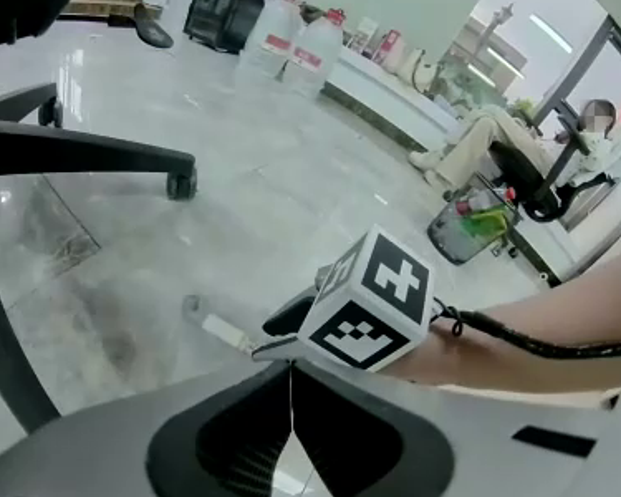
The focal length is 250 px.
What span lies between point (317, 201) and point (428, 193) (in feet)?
2.94

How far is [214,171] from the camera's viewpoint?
1.690ft

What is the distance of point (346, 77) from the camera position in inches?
62.70

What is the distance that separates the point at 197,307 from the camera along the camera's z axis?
1.043 ft

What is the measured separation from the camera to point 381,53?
4.786 feet

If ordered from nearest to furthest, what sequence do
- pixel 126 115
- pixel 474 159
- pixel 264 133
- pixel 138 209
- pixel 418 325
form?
pixel 418 325
pixel 138 209
pixel 126 115
pixel 264 133
pixel 474 159

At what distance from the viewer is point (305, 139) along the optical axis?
88.6 cm

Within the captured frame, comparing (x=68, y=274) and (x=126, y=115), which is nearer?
(x=68, y=274)

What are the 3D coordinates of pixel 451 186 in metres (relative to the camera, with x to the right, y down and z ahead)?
(0.832, -0.357, 1.353)

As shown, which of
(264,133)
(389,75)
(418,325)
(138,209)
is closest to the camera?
(418,325)

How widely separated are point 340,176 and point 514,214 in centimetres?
61.0

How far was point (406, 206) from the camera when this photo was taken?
3.124ft

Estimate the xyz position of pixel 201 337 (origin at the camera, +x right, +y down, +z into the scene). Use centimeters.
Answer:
(-14.0, 11.7, 29.6)

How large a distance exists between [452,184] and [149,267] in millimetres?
1525

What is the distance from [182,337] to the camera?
0.28 m

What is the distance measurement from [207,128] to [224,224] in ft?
1.23

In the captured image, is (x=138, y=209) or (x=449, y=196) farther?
(x=449, y=196)

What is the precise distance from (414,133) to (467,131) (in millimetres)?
519

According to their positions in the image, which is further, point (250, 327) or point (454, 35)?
point (454, 35)

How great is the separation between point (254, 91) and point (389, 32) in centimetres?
119.8

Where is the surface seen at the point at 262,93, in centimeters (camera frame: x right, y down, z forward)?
(-22.0, -74.1, 105.1)

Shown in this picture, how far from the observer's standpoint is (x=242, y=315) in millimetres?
345

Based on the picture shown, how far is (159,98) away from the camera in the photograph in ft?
2.01
